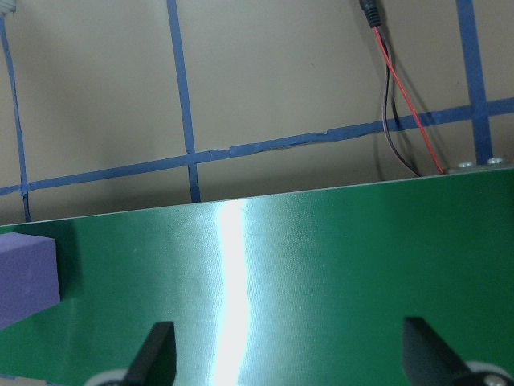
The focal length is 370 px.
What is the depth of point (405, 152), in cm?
28.0
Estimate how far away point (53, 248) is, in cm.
33.1
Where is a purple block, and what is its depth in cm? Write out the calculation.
Location: (29, 285)
Endpoints: (30, 236), (30, 315)
Apparent size = 315 - 236 = 79 px
Physical size ≈ 6.9 cm
Distance = focal length * physical size / apparent size = 370 * 6.9 / 79 = 32.3 cm
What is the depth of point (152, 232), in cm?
29.0
